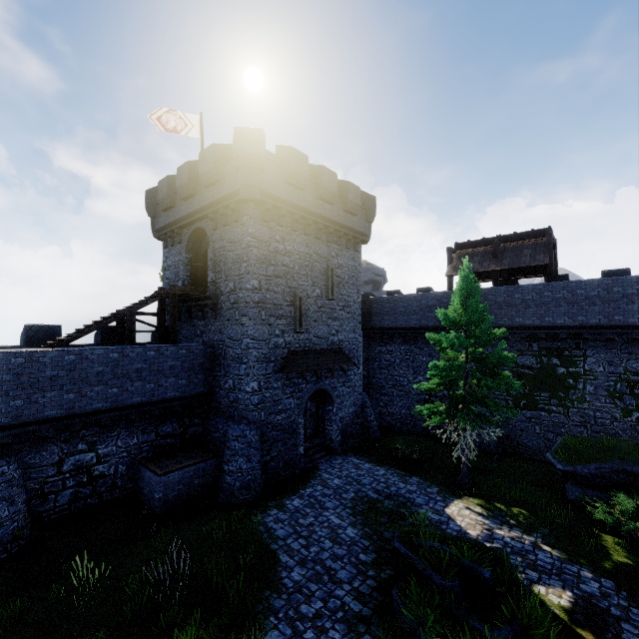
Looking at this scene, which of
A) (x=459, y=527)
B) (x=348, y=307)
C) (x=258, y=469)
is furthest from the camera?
(x=348, y=307)

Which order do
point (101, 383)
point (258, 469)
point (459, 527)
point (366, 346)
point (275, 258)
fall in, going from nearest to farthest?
point (459, 527) < point (101, 383) < point (258, 469) < point (275, 258) < point (366, 346)

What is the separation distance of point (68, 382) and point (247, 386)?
7.00 metres

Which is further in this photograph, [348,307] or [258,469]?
[348,307]

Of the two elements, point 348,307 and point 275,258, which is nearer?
point 275,258

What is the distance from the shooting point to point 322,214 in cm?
1884

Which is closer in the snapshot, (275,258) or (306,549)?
(306,549)

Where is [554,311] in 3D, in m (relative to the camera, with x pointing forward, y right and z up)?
(18.61, 13.70, 0.49)

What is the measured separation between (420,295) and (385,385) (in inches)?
312

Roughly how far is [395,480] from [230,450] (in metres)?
8.09

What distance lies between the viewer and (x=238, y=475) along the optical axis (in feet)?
46.3

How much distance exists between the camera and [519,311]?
64.8 ft

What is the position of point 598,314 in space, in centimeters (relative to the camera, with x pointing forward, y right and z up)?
(1734, 1515, 30)

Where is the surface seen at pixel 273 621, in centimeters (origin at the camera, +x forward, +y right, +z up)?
(797, -116, -753)

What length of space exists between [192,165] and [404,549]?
1985 cm

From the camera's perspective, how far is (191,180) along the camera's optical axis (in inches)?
700

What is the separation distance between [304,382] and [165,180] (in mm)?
14855

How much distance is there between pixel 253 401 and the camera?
15391mm

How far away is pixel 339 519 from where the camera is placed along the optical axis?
12461 millimetres

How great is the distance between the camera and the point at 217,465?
15.1 metres

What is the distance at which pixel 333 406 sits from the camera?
19.9 m

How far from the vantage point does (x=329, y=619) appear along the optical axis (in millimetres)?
8031

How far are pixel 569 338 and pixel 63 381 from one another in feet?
82.7
